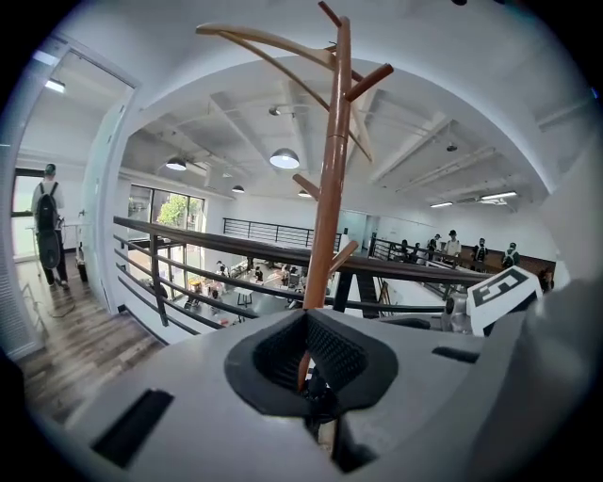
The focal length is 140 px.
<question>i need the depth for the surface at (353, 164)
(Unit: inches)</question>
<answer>188.0 inches</answer>
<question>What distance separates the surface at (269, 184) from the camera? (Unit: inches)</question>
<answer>231.8 inches</answer>
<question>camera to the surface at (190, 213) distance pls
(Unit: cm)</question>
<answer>487.1 centimetres</answer>
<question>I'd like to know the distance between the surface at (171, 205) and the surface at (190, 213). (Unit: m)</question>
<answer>0.880 metres</answer>
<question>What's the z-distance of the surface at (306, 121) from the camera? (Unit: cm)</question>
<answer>295.7 centimetres</answer>
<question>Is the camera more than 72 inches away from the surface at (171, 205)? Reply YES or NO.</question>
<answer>YES</answer>
